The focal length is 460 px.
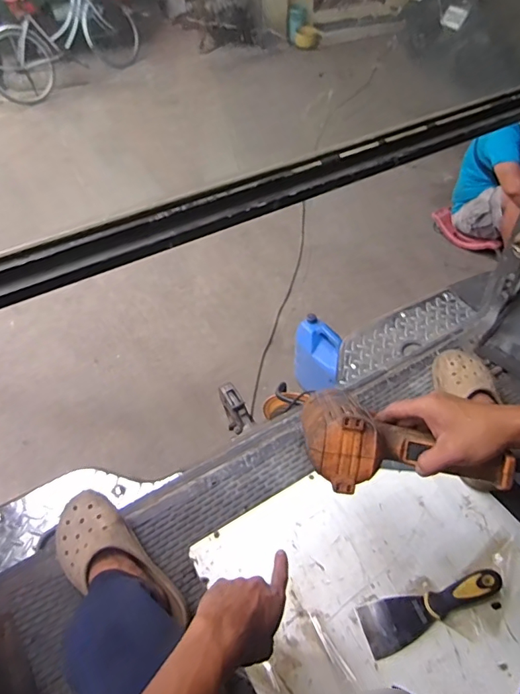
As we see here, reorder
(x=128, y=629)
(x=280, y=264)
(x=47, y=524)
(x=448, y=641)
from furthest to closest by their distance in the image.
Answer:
(x=280, y=264), (x=47, y=524), (x=448, y=641), (x=128, y=629)

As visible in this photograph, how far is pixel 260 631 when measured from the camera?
1.357 ft

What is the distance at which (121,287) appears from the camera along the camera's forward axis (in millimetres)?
2626

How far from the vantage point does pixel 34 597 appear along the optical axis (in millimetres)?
660

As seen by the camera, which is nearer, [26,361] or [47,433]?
[47,433]

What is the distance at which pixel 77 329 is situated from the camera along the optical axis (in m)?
2.393

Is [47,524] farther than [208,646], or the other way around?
[47,524]

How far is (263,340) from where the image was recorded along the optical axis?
224.6 centimetres

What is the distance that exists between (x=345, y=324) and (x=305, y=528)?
1.659 m

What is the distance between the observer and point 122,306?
2518 millimetres

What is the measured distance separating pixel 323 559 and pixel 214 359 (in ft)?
4.990

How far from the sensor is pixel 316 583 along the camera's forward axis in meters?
0.677

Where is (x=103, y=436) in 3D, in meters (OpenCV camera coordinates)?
(-0.647, 0.368, 1.913)

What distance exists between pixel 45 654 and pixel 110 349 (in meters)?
1.743

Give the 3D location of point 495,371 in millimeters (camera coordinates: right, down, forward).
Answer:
(478, 49, 939)

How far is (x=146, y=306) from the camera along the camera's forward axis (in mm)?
2497

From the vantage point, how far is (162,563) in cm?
69.0

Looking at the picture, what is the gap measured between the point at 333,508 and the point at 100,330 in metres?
1.902

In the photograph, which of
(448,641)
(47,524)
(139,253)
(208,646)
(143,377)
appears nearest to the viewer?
(208,646)

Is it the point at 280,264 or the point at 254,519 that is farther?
the point at 280,264

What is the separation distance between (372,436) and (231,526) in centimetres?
39.6

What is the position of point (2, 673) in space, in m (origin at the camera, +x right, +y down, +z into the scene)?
(-0.340, 0.431, 0.610)

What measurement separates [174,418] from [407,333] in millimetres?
1102
